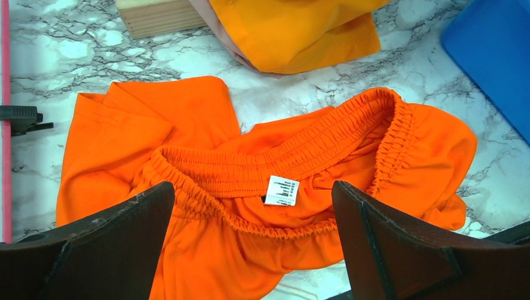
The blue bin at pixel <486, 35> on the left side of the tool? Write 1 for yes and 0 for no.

0

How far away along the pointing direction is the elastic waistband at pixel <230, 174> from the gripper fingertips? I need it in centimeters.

Roughly 8.0 centimeters ahead of the tips.

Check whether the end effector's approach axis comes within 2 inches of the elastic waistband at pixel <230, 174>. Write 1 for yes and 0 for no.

0

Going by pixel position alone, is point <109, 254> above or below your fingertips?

In the picture, point <109, 254> is below the fingertips.

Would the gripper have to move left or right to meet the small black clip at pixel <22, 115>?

Left for the small black clip at pixel <22, 115>.

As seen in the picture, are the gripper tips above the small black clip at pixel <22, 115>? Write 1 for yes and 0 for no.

0.

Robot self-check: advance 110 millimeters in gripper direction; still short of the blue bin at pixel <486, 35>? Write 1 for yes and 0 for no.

1

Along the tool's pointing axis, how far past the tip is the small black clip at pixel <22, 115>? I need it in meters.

Still 0.106 meters.

